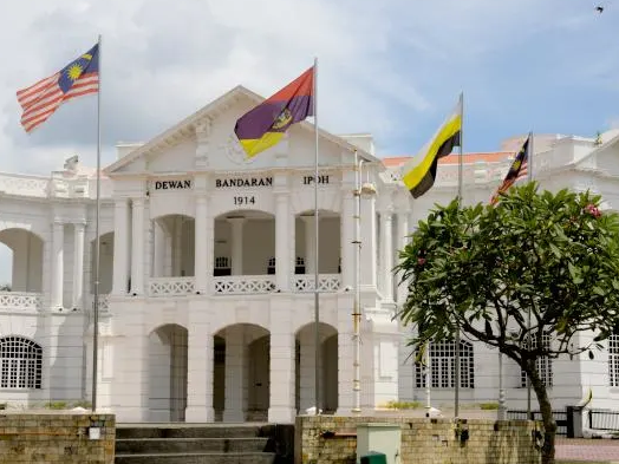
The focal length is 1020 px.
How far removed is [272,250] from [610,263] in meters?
23.7

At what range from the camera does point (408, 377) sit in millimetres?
40173

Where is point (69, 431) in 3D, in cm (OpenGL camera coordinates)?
(-426, -354, -1789)

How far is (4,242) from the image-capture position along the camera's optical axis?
46312 millimetres

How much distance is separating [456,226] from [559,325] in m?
2.20

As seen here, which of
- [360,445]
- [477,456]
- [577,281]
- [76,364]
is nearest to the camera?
[577,281]

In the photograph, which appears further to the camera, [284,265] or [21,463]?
[284,265]

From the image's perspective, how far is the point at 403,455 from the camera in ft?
63.0

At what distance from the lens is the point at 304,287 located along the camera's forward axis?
32.2 meters

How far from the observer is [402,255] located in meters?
16.7

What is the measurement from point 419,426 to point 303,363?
14.8 meters

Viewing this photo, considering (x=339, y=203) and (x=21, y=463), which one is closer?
(x=21, y=463)

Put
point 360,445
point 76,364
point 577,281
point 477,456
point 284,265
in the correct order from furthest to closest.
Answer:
point 76,364
point 284,265
point 477,456
point 360,445
point 577,281

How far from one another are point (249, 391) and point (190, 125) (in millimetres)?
10199

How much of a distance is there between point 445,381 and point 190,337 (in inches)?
488

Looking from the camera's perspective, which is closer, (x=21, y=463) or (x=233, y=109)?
(x=21, y=463)

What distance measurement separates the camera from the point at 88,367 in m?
40.7

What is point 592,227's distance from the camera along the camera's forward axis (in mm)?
15651

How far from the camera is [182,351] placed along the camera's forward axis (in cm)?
3564

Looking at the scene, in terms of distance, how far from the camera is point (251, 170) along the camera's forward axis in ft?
106

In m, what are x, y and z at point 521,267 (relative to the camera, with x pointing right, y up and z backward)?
(3.28, -0.55, -15.84)

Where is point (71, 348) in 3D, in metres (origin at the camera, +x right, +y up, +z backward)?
(-10.04, -4.93, -42.57)

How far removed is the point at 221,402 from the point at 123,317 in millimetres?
6561
